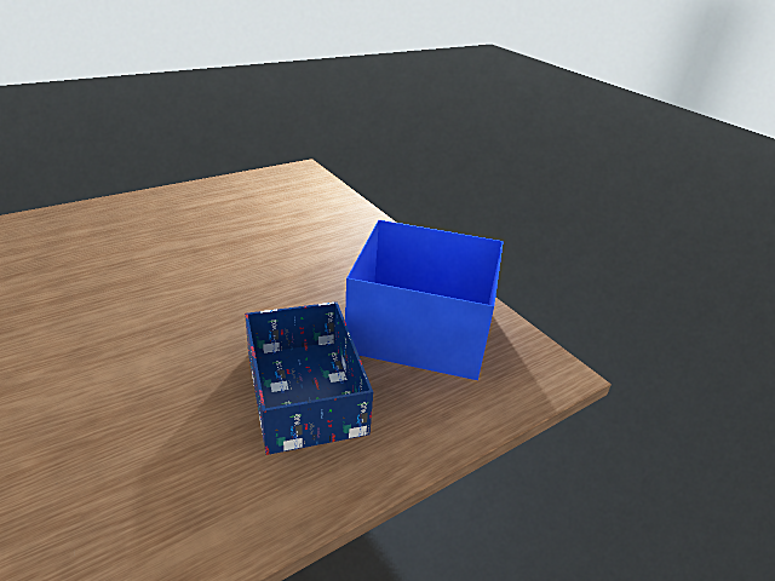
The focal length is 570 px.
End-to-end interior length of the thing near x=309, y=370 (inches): 9
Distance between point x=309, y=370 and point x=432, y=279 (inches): 13
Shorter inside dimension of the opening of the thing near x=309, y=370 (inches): 6
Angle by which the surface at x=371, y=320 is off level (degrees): 90
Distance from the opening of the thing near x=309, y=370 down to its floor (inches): 3
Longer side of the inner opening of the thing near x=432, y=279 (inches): 9
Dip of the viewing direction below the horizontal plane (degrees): 35
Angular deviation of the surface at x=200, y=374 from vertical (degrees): 90
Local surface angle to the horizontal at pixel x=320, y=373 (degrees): 0
